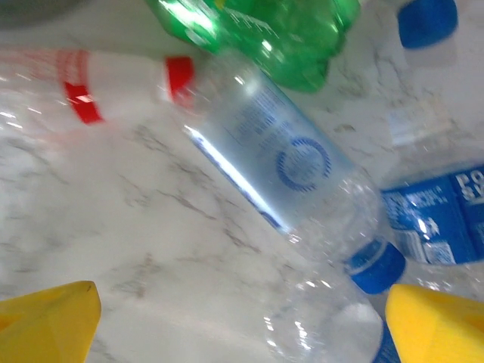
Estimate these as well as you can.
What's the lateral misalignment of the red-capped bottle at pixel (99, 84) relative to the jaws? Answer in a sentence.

To line the gripper up with the red-capped bottle at pixel (99, 84), it needs to move 87 millimetres left.

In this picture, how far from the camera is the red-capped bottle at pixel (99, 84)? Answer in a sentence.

From the viewpoint of this photo, the red-capped bottle at pixel (99, 84) is 177 millimetres away.

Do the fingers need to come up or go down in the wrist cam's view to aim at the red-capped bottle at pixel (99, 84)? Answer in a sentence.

For the fingers to point right at the red-capped bottle at pixel (99, 84), the wrist-cam view says move up.

